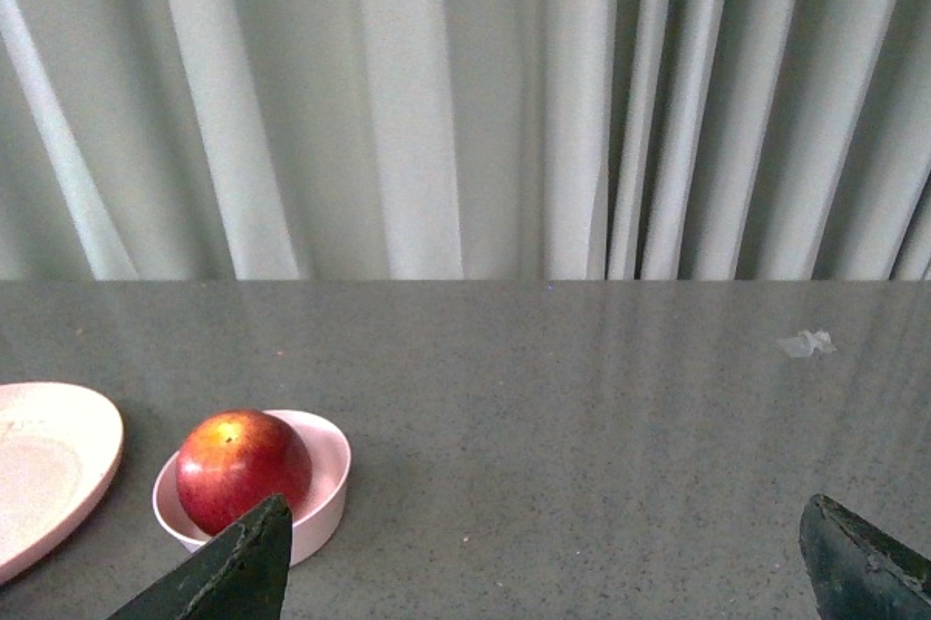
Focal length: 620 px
[request] Estimate the sideways and vertical offset of the bowl seen at (317, 520) from the gripper's line of sight.
[reply] 116 mm left; 193 mm down
[request] How should I move, left or right, to get my gripper in line with the apple seen at (242, 458)?
[reply] left
[request] How far does the arm still need to advance before the fingertips are even with the apple seen at (242, 458)?
[reply] 203 mm
[request] Need depth of the bowl seen at (317, 520) from the camera.
[reply] 371 mm
